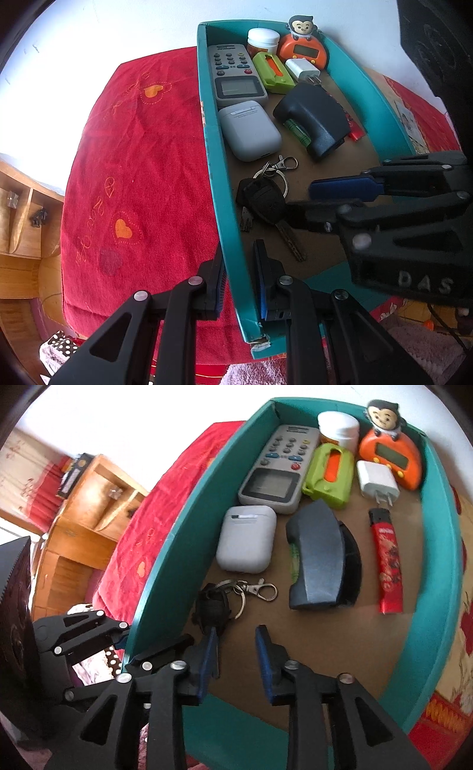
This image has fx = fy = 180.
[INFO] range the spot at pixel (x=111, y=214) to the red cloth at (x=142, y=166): 5.4 cm
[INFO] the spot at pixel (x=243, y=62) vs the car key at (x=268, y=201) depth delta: 3.7 cm
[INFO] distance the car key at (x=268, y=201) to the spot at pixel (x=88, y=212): 17.5 cm
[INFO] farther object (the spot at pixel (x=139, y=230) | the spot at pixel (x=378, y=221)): The spot at pixel (x=139, y=230)
